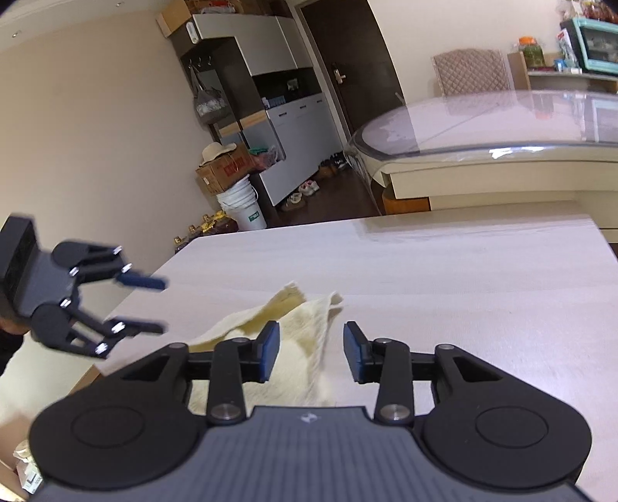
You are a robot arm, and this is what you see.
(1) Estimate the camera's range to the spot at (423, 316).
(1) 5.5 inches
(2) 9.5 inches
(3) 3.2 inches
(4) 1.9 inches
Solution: (2) 9.5 inches
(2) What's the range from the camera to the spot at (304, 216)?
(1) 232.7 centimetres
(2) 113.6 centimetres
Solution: (1) 232.7 centimetres
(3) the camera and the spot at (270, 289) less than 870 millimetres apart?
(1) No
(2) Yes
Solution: (2) Yes
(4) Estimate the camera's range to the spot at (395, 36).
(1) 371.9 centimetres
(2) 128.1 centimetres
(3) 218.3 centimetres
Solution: (2) 128.1 centimetres
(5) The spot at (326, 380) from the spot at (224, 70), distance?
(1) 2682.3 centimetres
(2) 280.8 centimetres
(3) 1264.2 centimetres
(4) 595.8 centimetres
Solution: (2) 280.8 centimetres
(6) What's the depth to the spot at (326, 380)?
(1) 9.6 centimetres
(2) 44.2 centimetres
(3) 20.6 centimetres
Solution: (3) 20.6 centimetres
